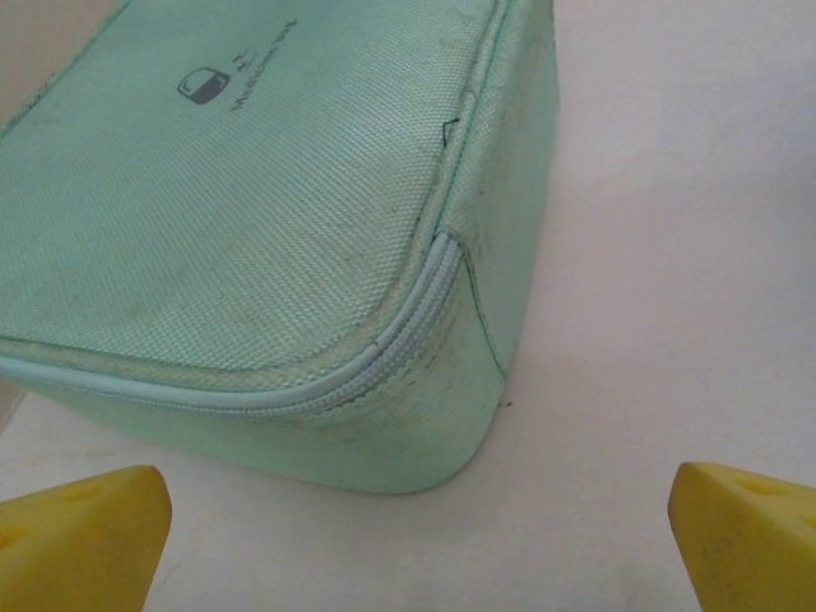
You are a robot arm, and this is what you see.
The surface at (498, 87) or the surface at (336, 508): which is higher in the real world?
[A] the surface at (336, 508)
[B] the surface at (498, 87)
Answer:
B
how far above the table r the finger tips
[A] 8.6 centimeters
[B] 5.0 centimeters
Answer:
A
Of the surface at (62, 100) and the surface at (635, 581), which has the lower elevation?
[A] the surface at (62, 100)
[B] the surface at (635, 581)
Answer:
B
